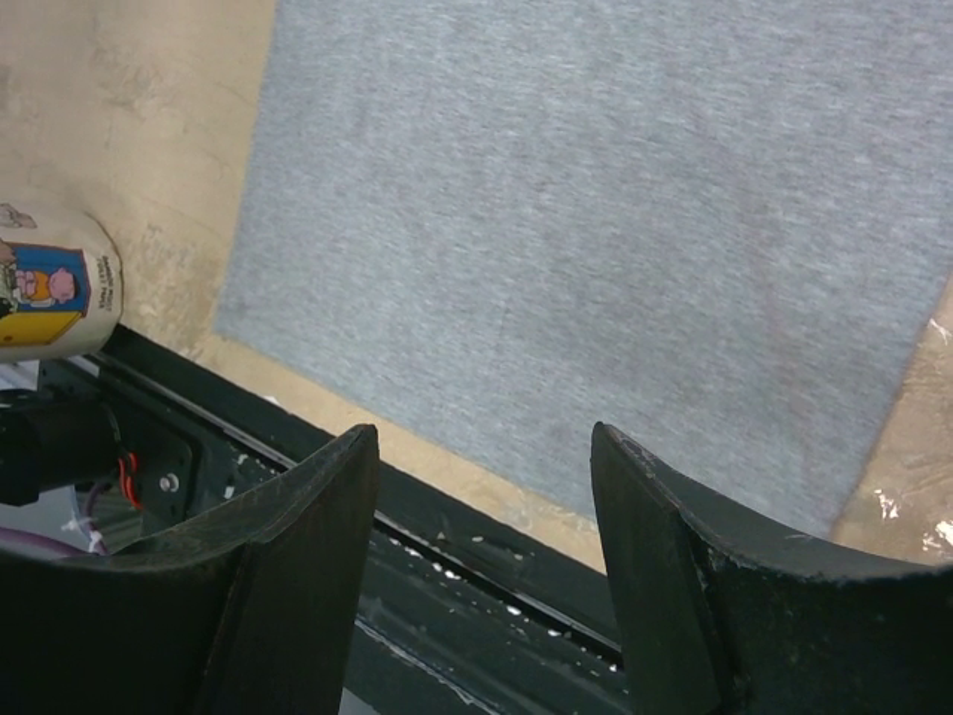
(1) Would you say the grey fabric at pixel (533,219) is left or right of the gripper?
Solution: right
(2) Still short of the grey fabric at pixel (533,219) after the jaws advance 20 cm straight ahead? (Y/N)
Solution: N
